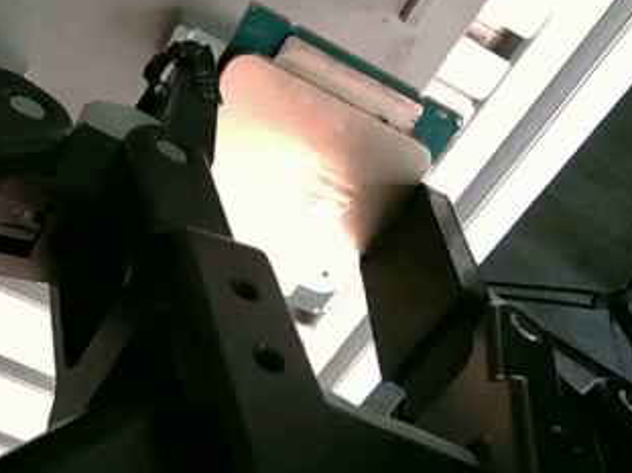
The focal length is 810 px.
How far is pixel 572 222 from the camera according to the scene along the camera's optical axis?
128.1 cm

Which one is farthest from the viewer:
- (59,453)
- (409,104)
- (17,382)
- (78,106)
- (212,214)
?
(17,382)

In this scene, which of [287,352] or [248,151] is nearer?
[287,352]

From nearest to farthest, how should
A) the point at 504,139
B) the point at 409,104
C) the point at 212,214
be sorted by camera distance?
the point at 212,214 → the point at 409,104 → the point at 504,139

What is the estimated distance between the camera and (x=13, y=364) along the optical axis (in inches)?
12.14

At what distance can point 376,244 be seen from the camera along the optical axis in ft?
0.53

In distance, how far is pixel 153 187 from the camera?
0.10 metres

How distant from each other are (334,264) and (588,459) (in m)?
0.08

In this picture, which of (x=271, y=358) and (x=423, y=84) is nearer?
(x=271, y=358)

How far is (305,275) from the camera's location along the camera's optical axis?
16.6cm

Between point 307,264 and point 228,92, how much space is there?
4.1 cm

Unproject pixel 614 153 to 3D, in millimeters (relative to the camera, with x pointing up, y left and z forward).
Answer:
(123, -437, 1218)

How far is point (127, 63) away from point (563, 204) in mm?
1115

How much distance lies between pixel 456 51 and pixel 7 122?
17.1 cm

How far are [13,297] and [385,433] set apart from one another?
230 mm

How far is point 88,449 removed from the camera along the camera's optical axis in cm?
7.1

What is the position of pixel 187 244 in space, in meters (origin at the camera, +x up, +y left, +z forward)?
(-0.001, 0.015, 0.091)

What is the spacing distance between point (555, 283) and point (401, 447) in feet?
4.30

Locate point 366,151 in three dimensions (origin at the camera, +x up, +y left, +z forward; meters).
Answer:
(0.016, -0.009, 0.151)

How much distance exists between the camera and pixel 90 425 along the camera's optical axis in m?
0.07

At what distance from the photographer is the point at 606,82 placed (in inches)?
10.02

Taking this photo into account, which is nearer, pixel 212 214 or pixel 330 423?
pixel 330 423

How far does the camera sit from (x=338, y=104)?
0.14 meters
